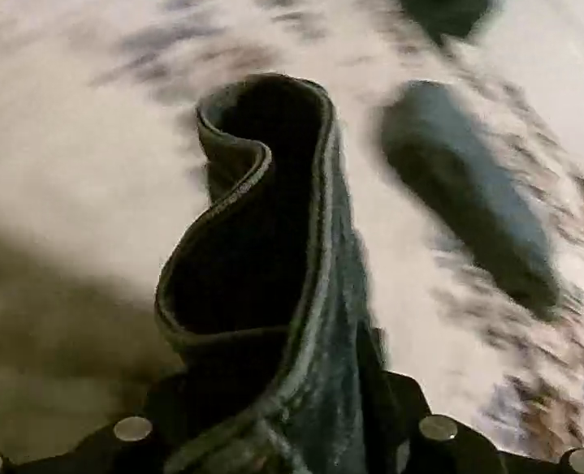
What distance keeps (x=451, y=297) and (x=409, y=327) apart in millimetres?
79

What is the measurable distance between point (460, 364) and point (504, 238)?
16.7cm

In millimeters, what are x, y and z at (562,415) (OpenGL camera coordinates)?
(300, -203, -467)

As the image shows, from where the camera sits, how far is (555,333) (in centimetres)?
55.5

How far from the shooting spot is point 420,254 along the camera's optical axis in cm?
41.7

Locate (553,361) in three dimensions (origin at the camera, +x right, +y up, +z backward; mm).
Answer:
(307, -150, -513)

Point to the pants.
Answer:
[267, 268]

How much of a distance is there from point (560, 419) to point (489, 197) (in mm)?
259

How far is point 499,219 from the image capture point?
1.563 ft

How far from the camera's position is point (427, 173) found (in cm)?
45.8

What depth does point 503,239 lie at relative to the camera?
478 mm

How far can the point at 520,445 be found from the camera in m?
0.381

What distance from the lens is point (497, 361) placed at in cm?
41.6

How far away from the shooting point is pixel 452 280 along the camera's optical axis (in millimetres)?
428
